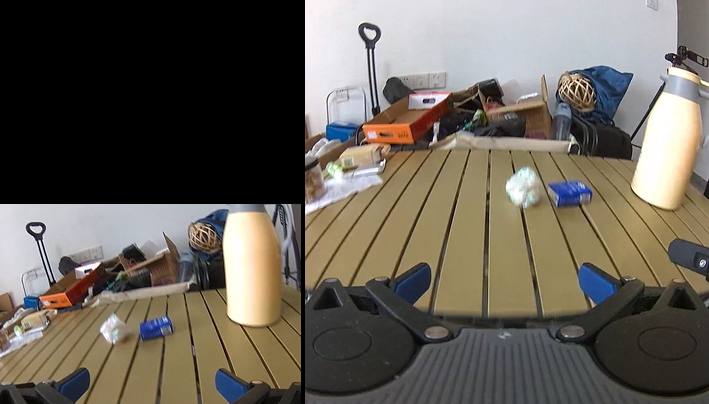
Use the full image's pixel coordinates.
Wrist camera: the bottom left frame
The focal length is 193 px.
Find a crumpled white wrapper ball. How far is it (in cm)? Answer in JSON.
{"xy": [114, 331], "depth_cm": 42.7}
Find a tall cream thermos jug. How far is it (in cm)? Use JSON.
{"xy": [252, 254], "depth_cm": 33.1}
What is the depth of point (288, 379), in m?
0.235
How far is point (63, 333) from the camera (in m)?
0.574
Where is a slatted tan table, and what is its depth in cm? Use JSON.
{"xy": [217, 344], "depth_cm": 36.4}
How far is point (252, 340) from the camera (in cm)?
35.2
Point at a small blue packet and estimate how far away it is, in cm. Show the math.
Location: (156, 328)
Edges: (139, 333), (172, 323)
Apparent span = √((172 − 139)² + (333 − 323)²) = 34 px
Actual span ≈ 7.7 cm
Distance = focal length × actual span / apparent span = 193 × 7.7 / 34 = 43.7 cm
